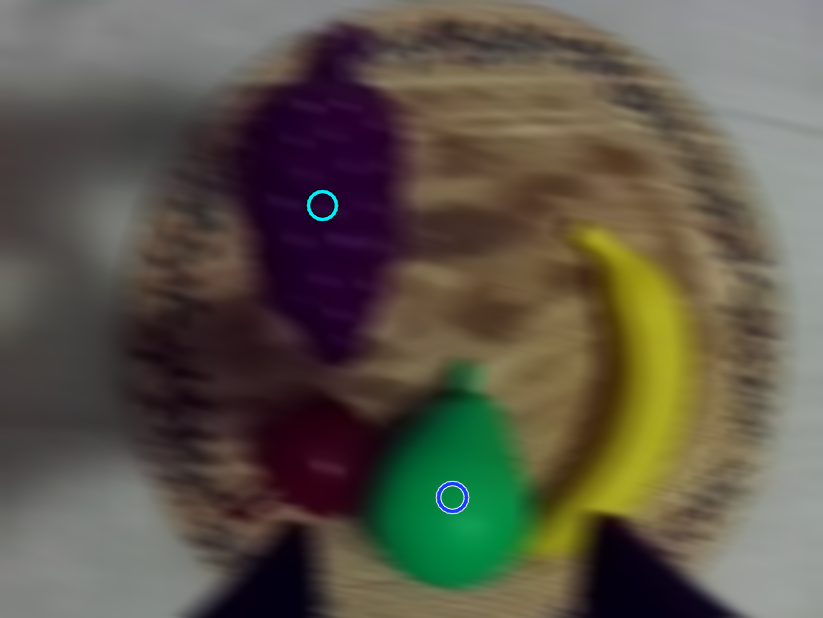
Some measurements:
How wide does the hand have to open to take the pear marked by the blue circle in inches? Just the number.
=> 2.6
